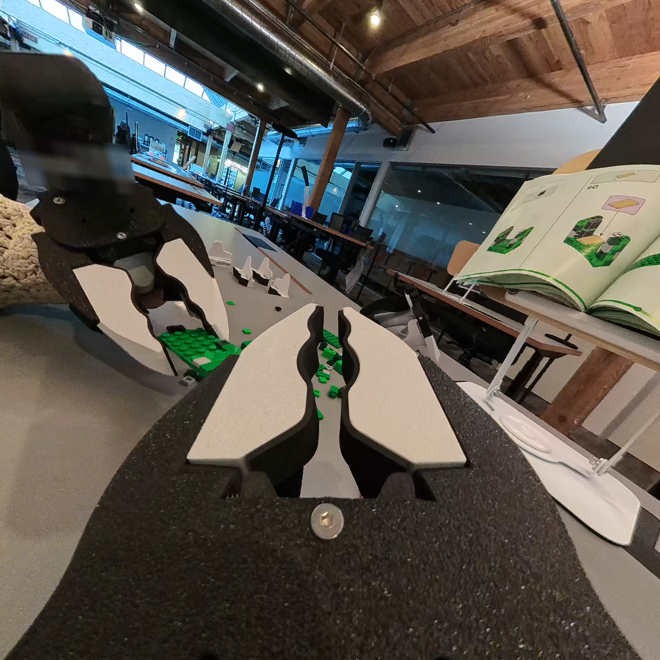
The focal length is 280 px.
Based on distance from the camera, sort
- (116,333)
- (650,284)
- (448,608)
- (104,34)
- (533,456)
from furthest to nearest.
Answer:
(104,34)
(533,456)
(650,284)
(116,333)
(448,608)

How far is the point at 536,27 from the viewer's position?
2.493 meters

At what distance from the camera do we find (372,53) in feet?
13.865

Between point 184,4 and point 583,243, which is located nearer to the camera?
point 583,243

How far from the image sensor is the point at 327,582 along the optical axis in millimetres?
43

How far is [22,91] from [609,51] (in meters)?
4.846

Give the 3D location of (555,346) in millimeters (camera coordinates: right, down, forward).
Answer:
(1177, 87, 1445)

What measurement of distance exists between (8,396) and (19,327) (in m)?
0.085

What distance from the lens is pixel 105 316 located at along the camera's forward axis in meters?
0.179

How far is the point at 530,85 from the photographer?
3501 mm

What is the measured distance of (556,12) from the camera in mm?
2090

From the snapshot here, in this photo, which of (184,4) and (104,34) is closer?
(184,4)

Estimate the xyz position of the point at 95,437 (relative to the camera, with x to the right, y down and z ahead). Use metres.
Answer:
(-0.136, 0.063, 0.161)

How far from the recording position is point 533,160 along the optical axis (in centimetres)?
348.6

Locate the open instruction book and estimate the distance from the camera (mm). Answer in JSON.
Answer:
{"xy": [578, 243], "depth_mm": 297}

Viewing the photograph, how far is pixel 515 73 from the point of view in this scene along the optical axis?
3.553 meters

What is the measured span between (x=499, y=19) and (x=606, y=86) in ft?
4.480

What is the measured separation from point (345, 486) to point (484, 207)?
4898mm
